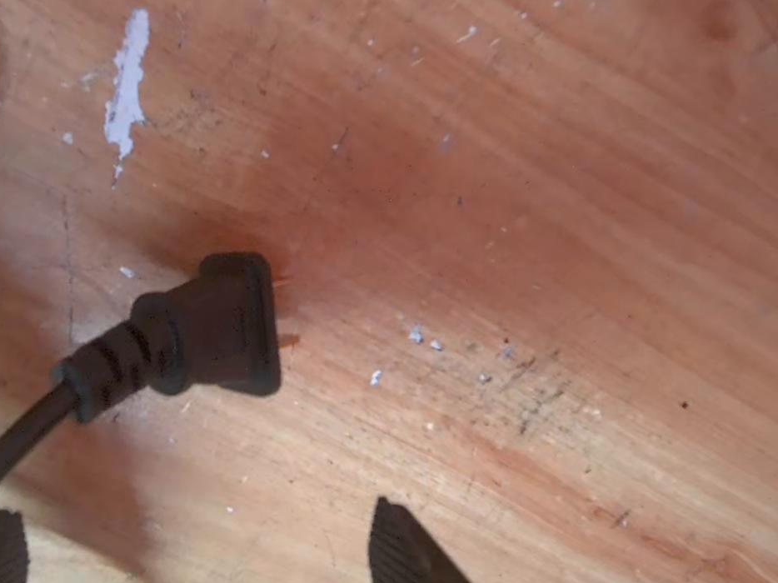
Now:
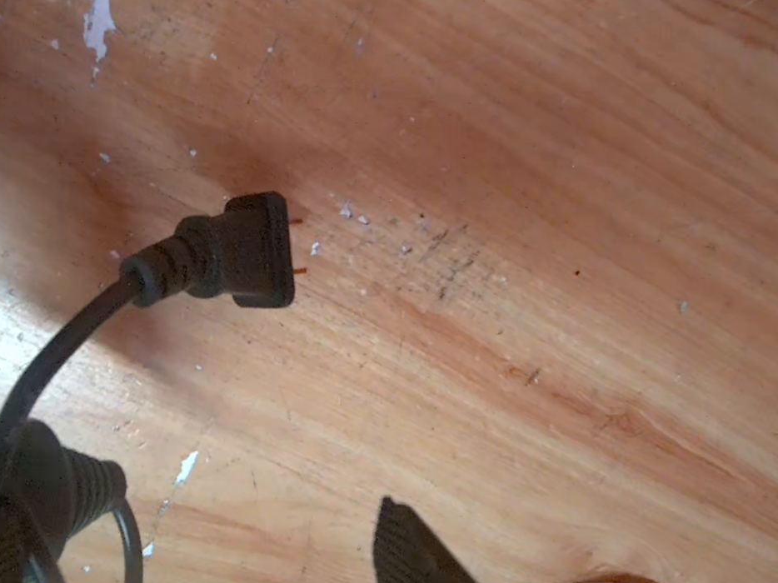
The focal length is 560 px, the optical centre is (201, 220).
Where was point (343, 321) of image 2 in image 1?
[404, 458]
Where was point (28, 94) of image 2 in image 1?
[34, 198]
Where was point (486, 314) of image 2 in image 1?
[573, 450]
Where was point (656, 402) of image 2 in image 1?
[761, 545]
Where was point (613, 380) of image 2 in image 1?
[713, 521]
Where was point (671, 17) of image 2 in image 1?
out of view
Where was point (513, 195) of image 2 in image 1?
[616, 317]
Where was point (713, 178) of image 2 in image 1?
out of view
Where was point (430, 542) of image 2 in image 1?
on the gripper
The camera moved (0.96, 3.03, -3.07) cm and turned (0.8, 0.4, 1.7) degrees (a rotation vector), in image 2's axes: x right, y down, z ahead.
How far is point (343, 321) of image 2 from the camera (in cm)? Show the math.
In image 1: (404, 458)
Lens distortion: small, but non-square pixels can throw off triangulation
Depth by eye: about 18.3 cm
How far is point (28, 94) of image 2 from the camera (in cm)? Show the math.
In image 1: (34, 198)
Lens distortion: small, but non-square pixels can throw off triangulation
Depth by eye: about 15.3 cm
